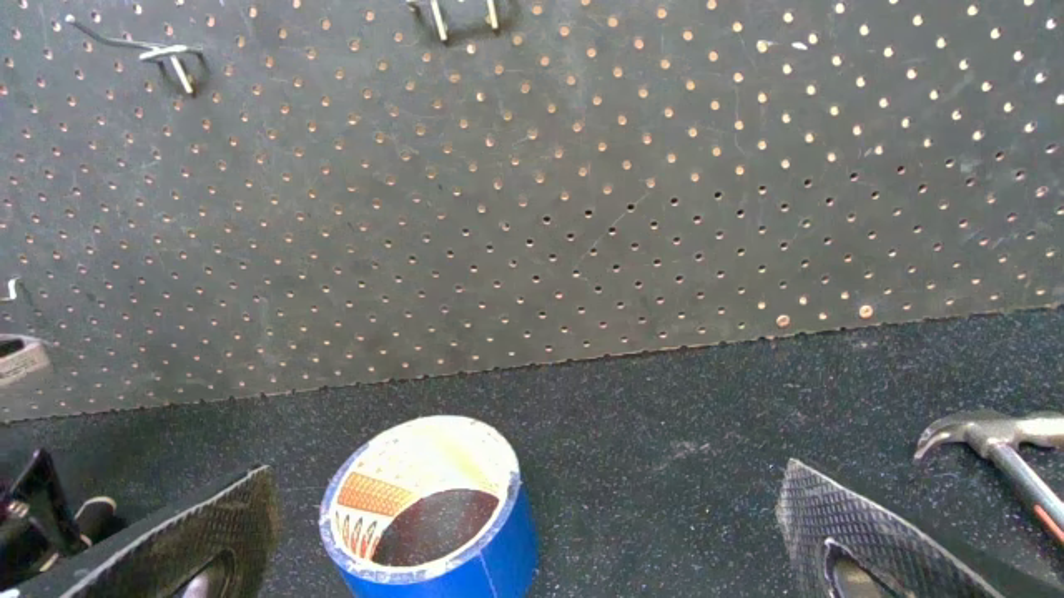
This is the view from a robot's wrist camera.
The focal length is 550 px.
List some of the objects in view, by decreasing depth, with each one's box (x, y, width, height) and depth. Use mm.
metal pegboard hook: [65, 15, 138, 81]; 303 mm
hammer: [914, 410, 150, 135]; 253 mm
blue tape roll: [319, 415, 218, 183]; 218 mm

